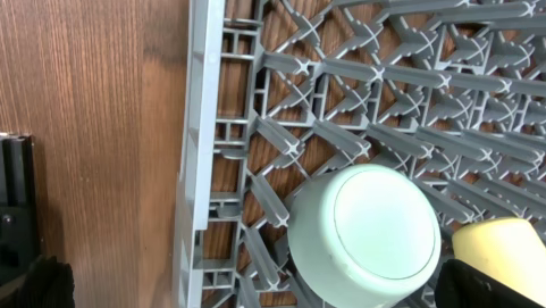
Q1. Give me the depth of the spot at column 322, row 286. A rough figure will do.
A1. 27cm

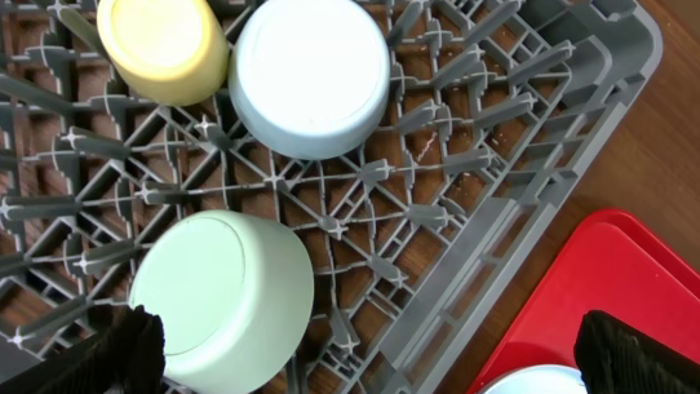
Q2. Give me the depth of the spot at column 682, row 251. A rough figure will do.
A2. 42cm

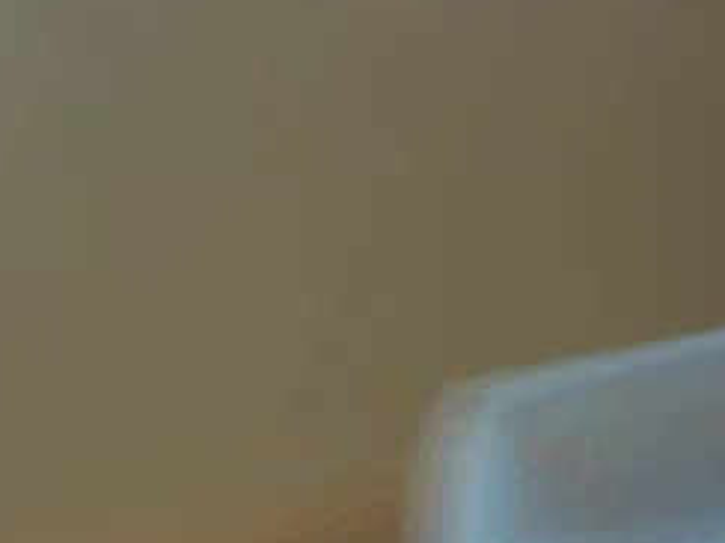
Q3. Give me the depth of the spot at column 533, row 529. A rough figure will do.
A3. 50cm

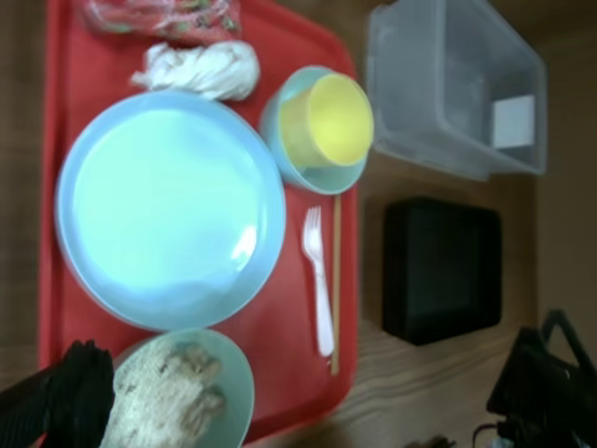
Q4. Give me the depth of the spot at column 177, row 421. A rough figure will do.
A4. 31cm

